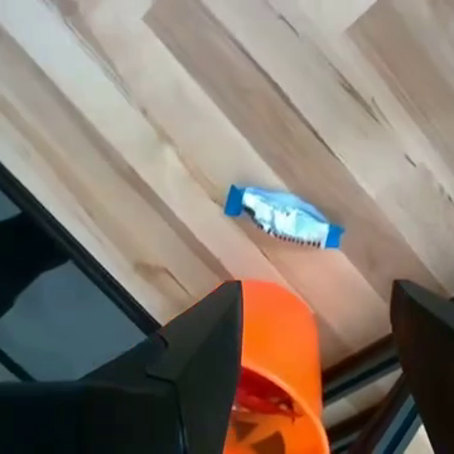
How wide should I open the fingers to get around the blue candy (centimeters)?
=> 3.5 centimetres.
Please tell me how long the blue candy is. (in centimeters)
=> 9.3 centimetres.
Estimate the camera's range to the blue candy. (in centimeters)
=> 30.1 centimetres.
